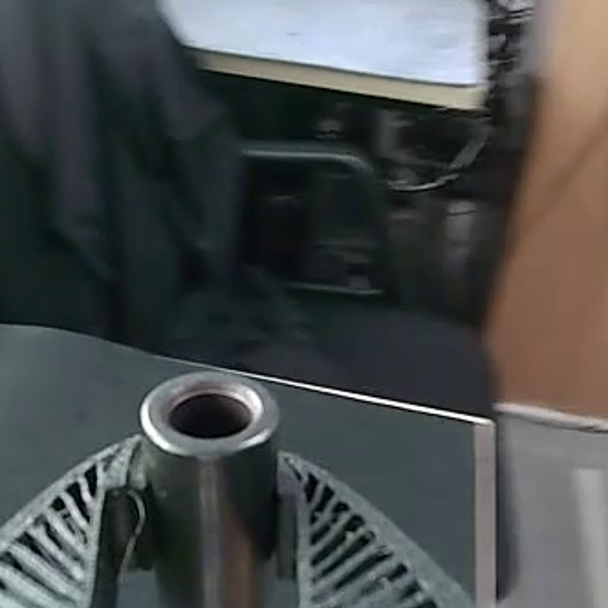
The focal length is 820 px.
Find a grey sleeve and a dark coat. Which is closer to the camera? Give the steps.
Grey sleeve: at (206, 508), depth: about 11.6 cm
Dark coat: at (39, 141), depth: about 77.5 cm
Compare the depths: 11.6 < 77.5
Closer: grey sleeve
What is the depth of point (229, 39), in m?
1.07
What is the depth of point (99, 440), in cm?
44.7
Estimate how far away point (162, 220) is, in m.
0.95
